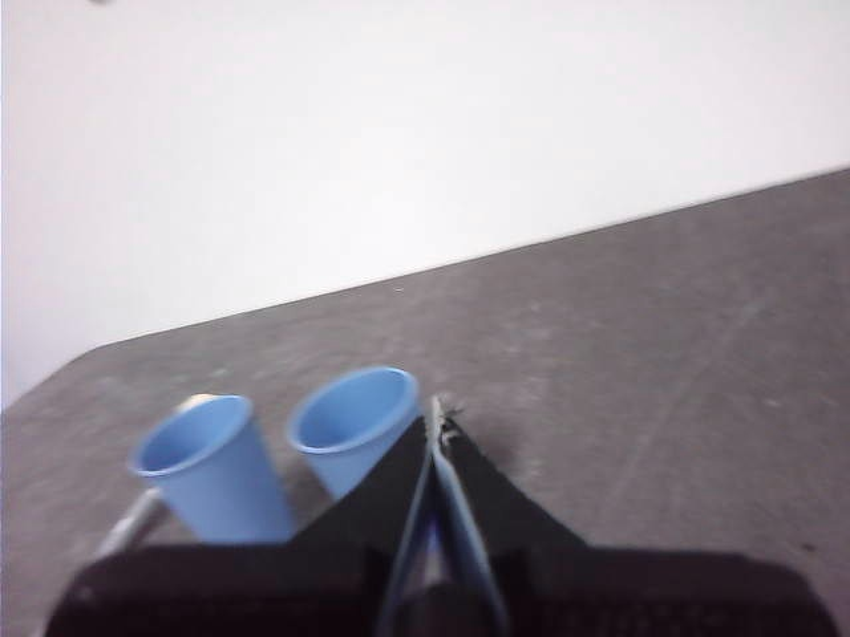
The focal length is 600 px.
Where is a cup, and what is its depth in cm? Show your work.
Pixel: (352, 418)
Opposite edges: (309, 463), (402, 370)
Apparent size = √((402 − 309)² + (463 − 370)²) = 132 px
Actual size ≈ 8.3 cm
Distance = focal length × actual size / apparent size = 600 × 8.3 / 132 = 37.7 cm
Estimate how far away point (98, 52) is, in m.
0.80
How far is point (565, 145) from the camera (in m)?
0.74
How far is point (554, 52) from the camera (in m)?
0.69
